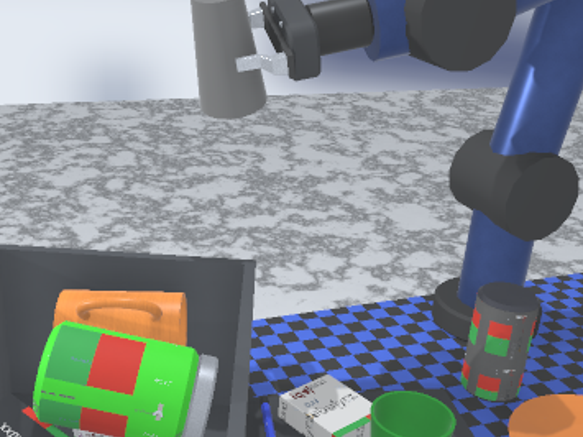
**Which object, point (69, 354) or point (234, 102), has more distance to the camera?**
Point (234, 102).

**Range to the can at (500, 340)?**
33.6 inches.

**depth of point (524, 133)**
36.6 inches.

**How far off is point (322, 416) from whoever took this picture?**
31.0 inches.

